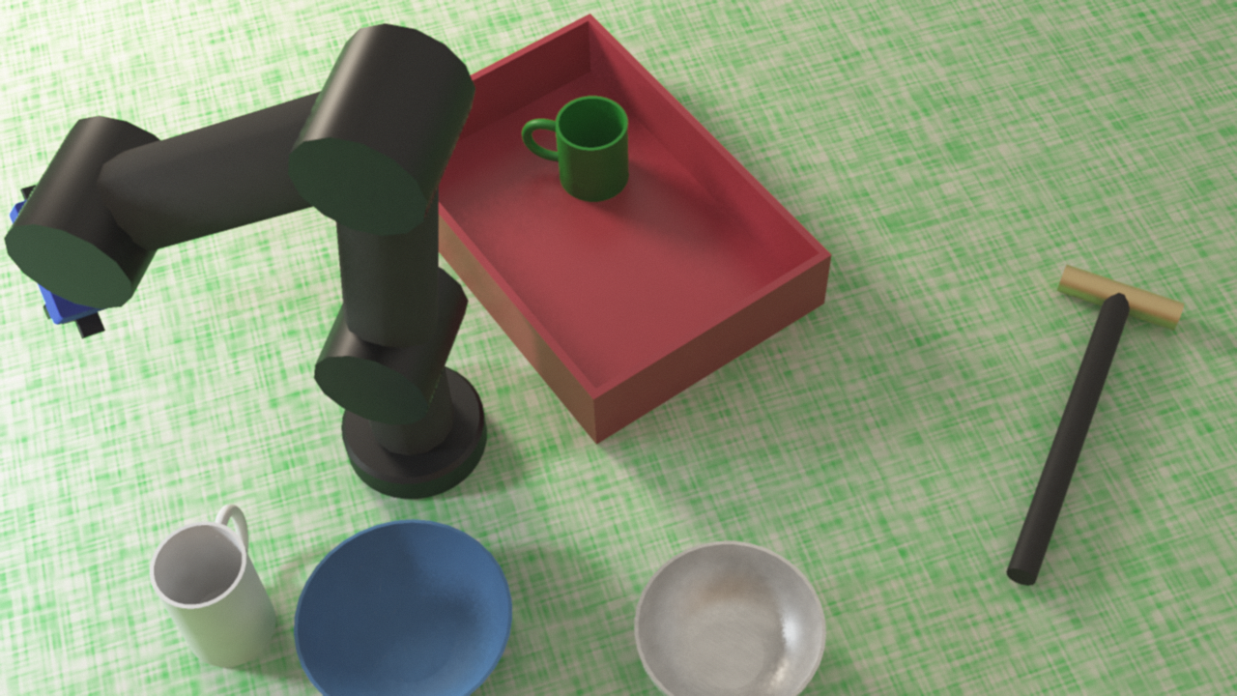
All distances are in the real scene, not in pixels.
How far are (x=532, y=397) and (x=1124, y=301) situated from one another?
547 millimetres

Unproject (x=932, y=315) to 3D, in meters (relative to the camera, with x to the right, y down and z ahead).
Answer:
(0.291, -0.030, 1.461)

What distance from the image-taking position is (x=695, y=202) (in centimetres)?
153.9

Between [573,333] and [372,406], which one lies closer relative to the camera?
[372,406]

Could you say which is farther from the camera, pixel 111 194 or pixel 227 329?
pixel 227 329

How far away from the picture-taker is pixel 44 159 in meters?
1.592

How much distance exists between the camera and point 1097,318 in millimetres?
1438

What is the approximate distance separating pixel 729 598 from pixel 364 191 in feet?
1.587

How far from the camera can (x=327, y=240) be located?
152.7cm

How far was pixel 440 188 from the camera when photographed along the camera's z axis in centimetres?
155.6

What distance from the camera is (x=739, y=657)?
1.271 metres

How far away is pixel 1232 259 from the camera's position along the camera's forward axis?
149.0cm

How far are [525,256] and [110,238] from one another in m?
0.491

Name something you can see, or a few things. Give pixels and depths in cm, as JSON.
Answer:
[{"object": "mug", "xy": [205, 576], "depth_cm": 129.2}]

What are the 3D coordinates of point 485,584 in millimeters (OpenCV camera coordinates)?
(-109, 193, 1286)

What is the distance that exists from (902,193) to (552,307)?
36.6cm

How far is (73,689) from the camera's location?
127.3 cm

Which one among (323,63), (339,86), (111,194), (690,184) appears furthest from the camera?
(323,63)
